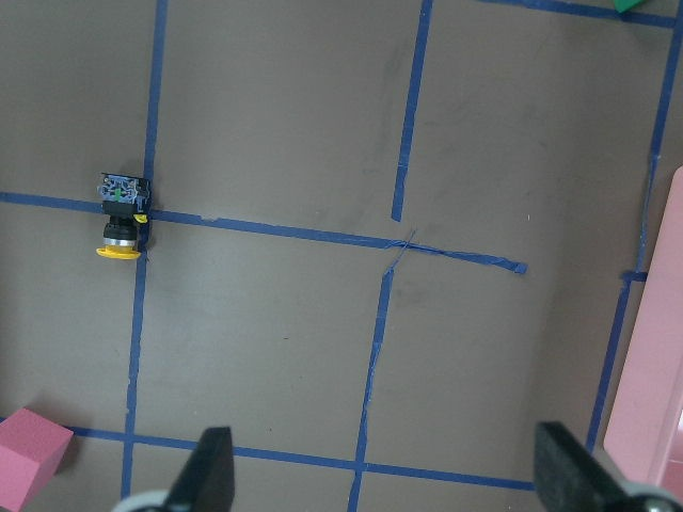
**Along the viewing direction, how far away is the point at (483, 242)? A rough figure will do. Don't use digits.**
Forty-eight centimetres.

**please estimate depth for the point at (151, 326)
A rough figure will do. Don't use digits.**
Fifty centimetres.

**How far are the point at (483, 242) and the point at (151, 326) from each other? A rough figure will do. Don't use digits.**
Thirty-four centimetres.

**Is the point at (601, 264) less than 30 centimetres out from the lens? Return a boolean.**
False

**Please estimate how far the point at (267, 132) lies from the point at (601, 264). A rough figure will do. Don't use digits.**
Thirty-five centimetres.

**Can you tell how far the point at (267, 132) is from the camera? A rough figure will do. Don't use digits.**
Forty-seven centimetres.

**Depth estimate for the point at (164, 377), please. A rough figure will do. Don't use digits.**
Fifty-one centimetres.

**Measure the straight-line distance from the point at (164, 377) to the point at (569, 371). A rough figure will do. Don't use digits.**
Forty-one centimetres.

